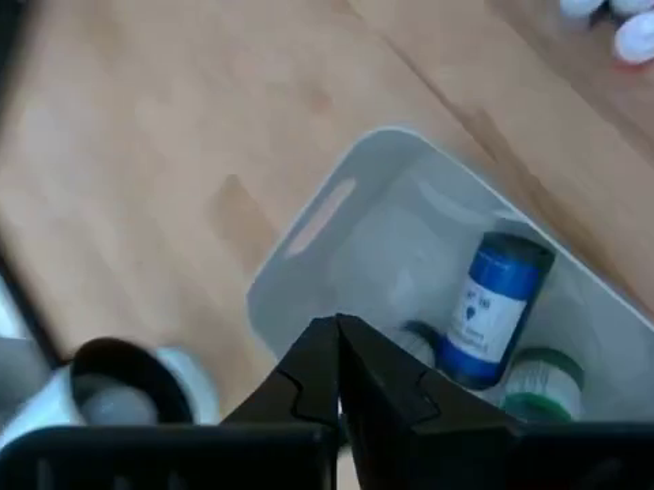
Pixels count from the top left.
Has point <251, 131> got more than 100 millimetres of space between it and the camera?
yep

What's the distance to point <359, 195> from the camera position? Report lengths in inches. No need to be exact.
11 inches

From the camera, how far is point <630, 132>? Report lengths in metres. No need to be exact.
0.22 metres

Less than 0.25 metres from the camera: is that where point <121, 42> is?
nope

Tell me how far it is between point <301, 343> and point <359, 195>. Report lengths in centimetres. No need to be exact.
21 centimetres

